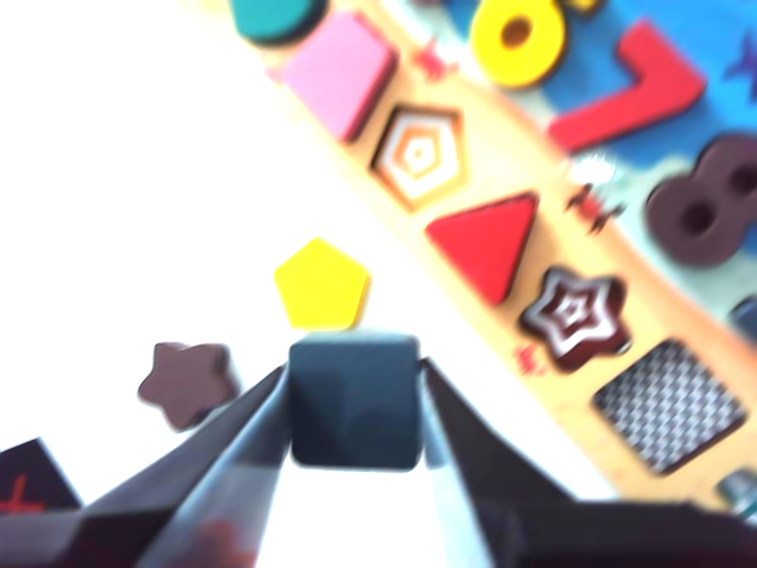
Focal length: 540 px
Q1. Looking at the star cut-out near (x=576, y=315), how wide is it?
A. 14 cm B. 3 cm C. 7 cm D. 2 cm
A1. B

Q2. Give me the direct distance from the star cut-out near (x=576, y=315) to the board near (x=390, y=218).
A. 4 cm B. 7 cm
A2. B

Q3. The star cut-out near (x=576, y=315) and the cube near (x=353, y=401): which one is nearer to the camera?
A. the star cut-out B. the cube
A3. B

